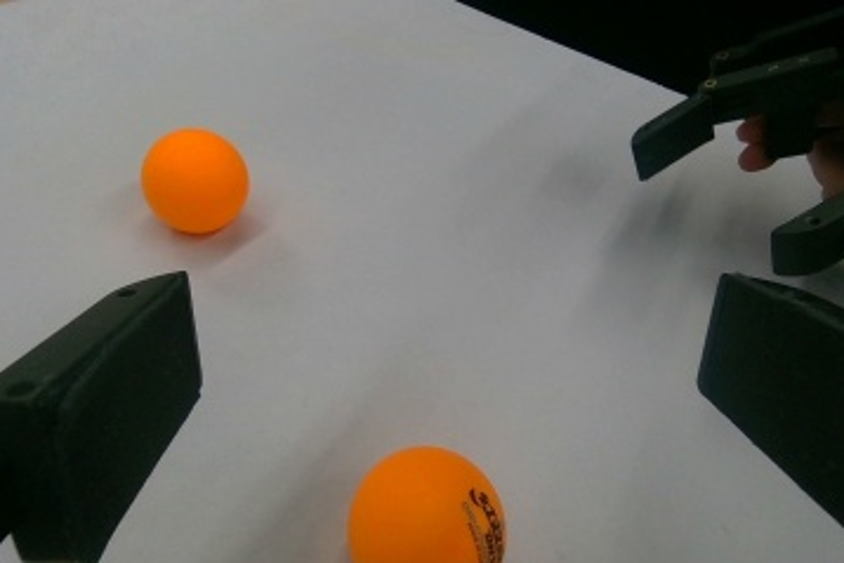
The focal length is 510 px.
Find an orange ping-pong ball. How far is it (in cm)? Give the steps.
Location: (194, 170)
Edge pixels: (142, 180), (248, 180)
Size in the image = 248 - 142 = 106 px
True size ≈ 3.8 cm
Distance from the camera = focal length · true size / size in the image = 510 · 3.8 / 106 = 18.3 cm
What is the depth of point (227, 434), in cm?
15.8
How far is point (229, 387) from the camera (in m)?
0.17
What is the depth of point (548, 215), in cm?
26.3
